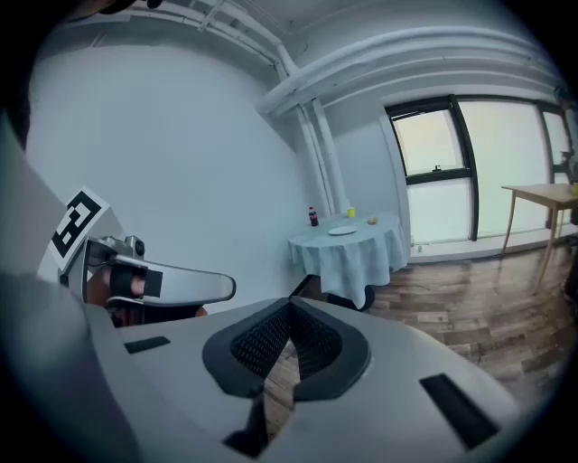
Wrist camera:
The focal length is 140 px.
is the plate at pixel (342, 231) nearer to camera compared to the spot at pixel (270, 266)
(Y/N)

Y

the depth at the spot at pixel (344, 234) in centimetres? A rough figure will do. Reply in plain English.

Depth: 73 cm.

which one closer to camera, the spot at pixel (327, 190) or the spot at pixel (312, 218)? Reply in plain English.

Looks like the spot at pixel (312, 218).

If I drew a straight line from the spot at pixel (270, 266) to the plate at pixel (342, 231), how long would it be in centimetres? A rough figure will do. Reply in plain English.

I get 67 cm.

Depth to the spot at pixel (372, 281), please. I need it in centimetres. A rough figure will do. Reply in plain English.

It's about 64 cm away.

